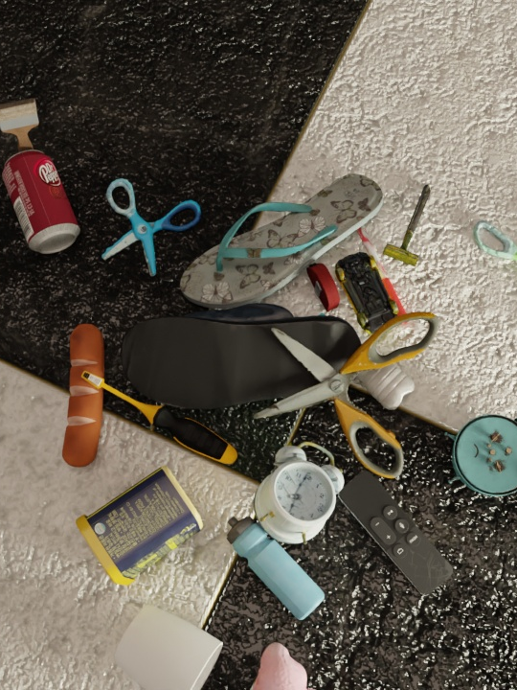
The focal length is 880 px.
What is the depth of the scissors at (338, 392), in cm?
95.7
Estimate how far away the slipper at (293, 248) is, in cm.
102.4
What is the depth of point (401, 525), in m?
0.966
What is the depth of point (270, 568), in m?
0.929
